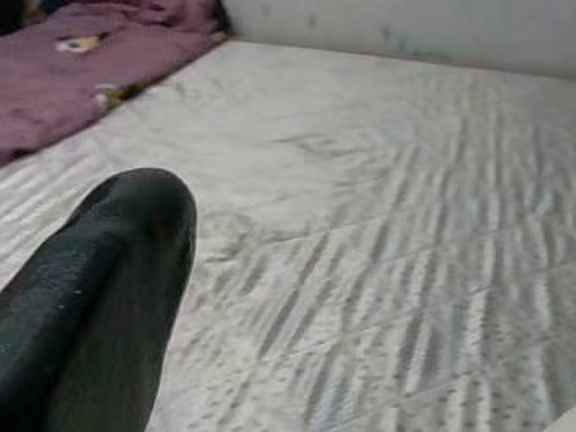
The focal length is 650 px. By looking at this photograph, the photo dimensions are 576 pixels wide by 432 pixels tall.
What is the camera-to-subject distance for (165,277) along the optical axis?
0.093m

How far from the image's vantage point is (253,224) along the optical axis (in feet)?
2.787

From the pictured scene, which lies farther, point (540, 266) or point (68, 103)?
point (68, 103)

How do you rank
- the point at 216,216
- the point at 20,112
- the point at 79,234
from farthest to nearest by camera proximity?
the point at 20,112
the point at 216,216
the point at 79,234

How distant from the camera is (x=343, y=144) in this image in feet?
3.475

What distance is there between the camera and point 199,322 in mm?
687

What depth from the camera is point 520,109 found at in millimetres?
1212

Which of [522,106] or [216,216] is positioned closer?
[216,216]

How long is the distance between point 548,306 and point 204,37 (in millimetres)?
1061

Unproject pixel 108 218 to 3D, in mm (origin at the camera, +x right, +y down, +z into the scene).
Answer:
(-22, 0, 84)

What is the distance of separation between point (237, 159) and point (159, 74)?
1.353 ft

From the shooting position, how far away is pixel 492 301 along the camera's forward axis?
710 mm

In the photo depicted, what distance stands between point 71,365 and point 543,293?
0.730m

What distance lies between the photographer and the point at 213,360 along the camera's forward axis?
0.640m

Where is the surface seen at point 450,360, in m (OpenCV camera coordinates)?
(0.159, 0.142, 0.632)

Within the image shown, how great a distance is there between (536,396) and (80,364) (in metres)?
0.600

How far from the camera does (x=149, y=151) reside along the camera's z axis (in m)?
1.045

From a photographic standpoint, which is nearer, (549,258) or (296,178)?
(549,258)

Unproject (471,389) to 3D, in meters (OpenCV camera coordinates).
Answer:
(0.170, 0.161, 0.599)

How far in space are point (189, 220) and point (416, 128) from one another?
1.057 meters

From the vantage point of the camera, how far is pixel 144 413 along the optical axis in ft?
0.297

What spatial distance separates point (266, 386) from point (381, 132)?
0.609 m

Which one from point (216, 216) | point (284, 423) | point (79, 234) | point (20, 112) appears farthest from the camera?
point (20, 112)
